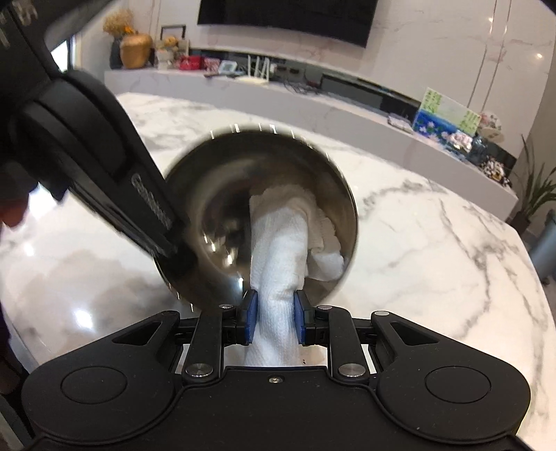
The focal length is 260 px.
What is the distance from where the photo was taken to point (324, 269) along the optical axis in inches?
5.73

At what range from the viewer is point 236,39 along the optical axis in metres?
1.434

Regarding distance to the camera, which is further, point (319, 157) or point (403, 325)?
point (319, 157)

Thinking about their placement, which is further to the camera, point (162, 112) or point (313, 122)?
point (313, 122)

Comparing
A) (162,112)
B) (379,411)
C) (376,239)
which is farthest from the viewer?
(162,112)

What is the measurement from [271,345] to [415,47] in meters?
1.668

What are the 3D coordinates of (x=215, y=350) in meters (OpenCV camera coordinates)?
(-0.016, 0.032, 0.064)

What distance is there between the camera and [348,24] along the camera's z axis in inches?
42.27

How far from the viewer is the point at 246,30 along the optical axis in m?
1.366

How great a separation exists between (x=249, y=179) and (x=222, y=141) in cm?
2.7

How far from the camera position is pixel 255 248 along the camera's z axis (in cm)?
14.9

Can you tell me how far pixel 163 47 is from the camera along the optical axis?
1566mm

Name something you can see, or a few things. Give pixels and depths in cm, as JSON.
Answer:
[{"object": "bunched white paper towel", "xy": [283, 249], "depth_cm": 14.2}]

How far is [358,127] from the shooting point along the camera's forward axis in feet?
4.197

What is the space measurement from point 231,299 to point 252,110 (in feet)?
4.992

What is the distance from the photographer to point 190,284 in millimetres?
143

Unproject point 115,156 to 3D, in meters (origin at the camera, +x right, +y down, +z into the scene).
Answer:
(-0.045, -0.021, 0.060)

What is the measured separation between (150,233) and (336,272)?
0.100 m
